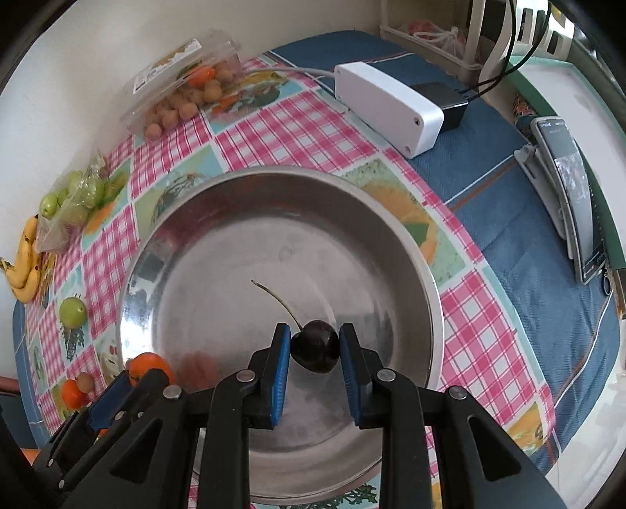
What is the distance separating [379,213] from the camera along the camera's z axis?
13.7 cm

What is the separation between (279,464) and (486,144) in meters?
0.344

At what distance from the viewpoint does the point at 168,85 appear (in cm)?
17.7

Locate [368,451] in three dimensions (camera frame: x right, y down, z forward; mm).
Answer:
(34, 109, 110)

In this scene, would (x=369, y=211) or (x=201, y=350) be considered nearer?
(x=369, y=211)

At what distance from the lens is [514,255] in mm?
147

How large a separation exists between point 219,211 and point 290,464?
19.9 centimetres

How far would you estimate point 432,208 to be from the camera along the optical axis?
0.551 feet

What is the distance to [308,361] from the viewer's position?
114mm

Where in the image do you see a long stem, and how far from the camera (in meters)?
(279, 299), 0.168 meters

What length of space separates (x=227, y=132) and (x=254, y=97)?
0.064m

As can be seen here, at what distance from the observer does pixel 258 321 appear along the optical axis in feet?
0.545

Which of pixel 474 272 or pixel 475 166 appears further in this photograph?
pixel 475 166

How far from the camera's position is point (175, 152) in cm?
22.8

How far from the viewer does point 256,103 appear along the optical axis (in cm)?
22.7

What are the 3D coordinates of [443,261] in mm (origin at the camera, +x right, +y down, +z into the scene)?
(95, -5, 156)

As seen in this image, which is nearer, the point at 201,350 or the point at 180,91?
the point at 201,350

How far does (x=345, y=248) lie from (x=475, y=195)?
0.129 m
